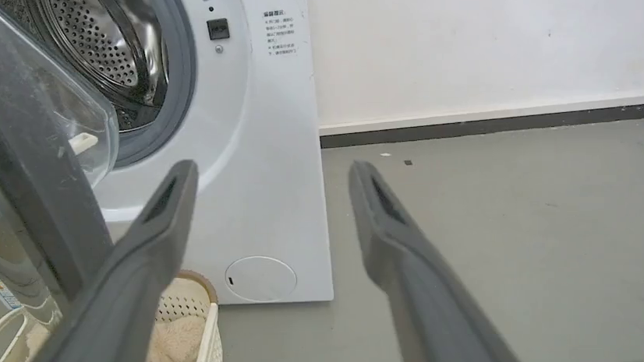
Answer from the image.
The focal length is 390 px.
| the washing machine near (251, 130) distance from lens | 462 millimetres. |
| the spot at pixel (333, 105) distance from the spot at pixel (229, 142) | 563 millimetres. |
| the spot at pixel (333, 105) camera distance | 1009 millimetres. |
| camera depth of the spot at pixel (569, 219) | 830 millimetres. |
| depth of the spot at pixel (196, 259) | 586 millimetres. |
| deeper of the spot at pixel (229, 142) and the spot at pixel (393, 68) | The spot at pixel (393, 68). |
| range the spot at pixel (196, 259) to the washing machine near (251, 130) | 250 millimetres. |
